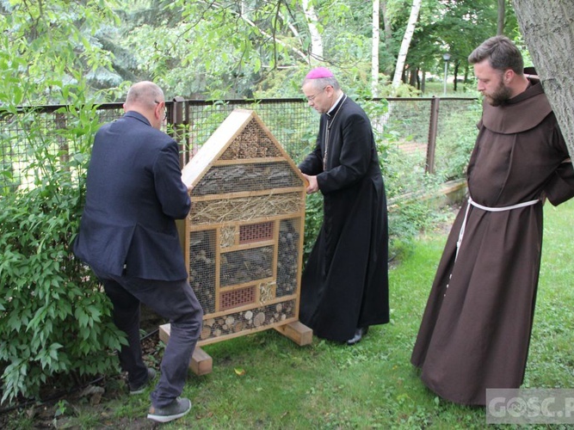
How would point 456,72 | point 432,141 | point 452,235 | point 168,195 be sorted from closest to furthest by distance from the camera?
point 168,195
point 452,235
point 432,141
point 456,72

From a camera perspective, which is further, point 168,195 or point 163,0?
point 163,0

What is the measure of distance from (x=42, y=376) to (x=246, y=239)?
1.50 metres

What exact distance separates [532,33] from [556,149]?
105cm

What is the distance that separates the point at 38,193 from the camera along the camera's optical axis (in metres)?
3.21

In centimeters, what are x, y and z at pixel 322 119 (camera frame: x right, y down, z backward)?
(27, -74, -437)

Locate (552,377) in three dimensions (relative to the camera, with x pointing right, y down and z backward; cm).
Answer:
(179, 109, -383)

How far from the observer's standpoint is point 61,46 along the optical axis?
4.27 meters

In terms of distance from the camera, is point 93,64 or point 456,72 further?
point 456,72

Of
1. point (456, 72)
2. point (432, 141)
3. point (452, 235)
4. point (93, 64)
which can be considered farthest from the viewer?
point (456, 72)

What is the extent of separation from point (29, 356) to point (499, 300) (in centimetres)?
266

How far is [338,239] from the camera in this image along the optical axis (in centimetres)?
433

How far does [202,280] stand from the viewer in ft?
12.2

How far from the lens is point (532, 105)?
3.20 meters

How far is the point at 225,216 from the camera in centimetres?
368

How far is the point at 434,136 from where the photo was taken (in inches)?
359

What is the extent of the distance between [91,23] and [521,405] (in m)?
4.60

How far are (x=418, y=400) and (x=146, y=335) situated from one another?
2036mm

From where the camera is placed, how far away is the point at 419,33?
2657 cm

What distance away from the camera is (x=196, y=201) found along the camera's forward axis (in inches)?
138

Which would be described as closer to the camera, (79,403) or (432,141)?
(79,403)

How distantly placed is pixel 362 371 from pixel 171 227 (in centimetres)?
173

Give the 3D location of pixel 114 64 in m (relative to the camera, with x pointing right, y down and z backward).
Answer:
(-6.04, -5.27, -19.67)
